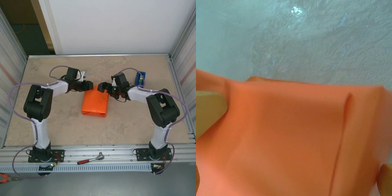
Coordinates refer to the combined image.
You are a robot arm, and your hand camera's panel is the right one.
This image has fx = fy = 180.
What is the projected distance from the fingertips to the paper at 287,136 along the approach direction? 0.024m.
